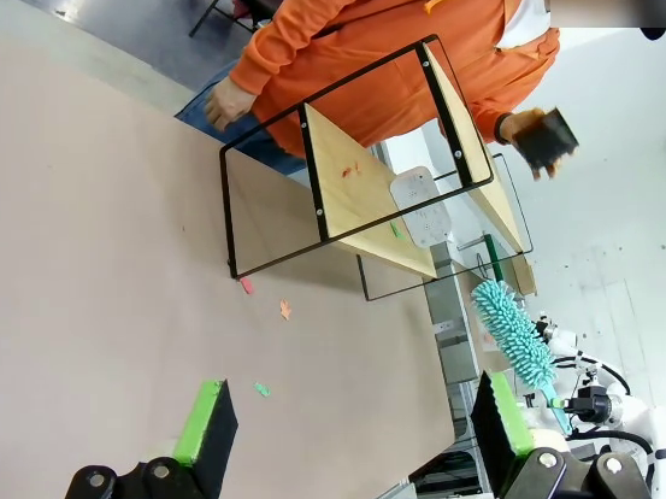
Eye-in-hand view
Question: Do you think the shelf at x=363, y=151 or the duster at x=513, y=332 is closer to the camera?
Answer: shelf

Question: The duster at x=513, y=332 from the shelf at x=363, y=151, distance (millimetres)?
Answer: 522

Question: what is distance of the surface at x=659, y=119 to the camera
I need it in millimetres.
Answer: 2328

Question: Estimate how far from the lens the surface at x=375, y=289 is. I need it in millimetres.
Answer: 952

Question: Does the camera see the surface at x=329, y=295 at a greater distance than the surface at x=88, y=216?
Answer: yep

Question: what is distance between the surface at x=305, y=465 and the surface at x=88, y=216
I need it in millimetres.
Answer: 419

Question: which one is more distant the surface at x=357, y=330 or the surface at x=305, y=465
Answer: surface at x=357, y=330

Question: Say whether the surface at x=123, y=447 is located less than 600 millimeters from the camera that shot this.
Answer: yep

